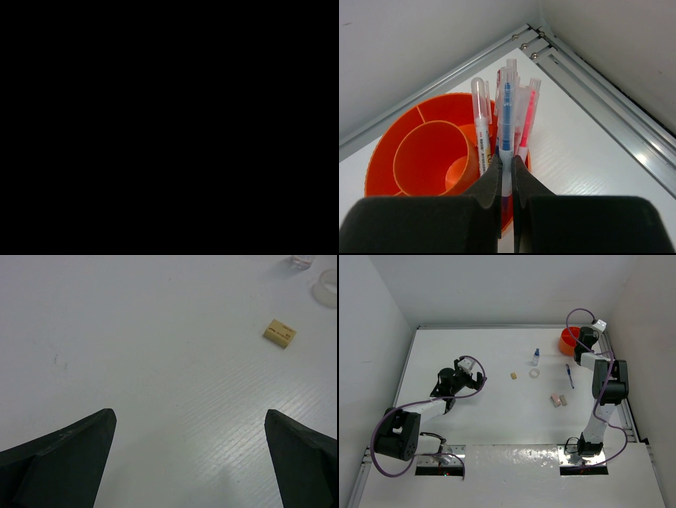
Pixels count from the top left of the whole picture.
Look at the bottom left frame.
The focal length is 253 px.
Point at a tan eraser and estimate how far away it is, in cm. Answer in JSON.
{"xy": [279, 333], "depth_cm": 29.7}
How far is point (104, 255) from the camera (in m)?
0.357
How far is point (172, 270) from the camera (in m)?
0.349
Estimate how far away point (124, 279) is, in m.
0.339
